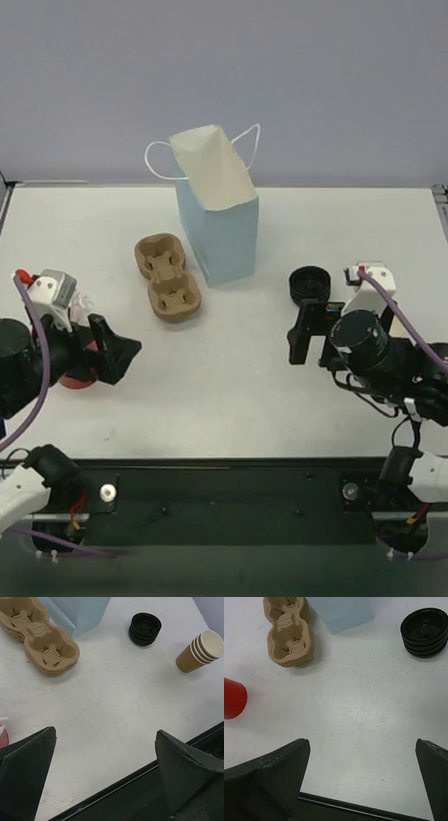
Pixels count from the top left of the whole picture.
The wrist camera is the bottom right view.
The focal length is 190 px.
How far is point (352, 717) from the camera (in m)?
0.424
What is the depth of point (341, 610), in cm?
40.2
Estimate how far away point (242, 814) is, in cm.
7.3
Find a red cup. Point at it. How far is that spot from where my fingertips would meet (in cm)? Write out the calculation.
Where the fingertips would meet: at (359, 735), depth ≈ 14.9 cm
Red cup: at (226, 701), depth ≈ 45.0 cm
Ahead = object depth − fingertip depth = 45.0 − 14.9 = 30.1 cm
Right of the fingertips ≈ -32.7 cm
Down from the fingertips ≈ -4.2 cm
Straight-line distance = √(ahead² + right² + down²) = √(30.1² + (-32.7)² + (-4.2)²) = 44.6 cm
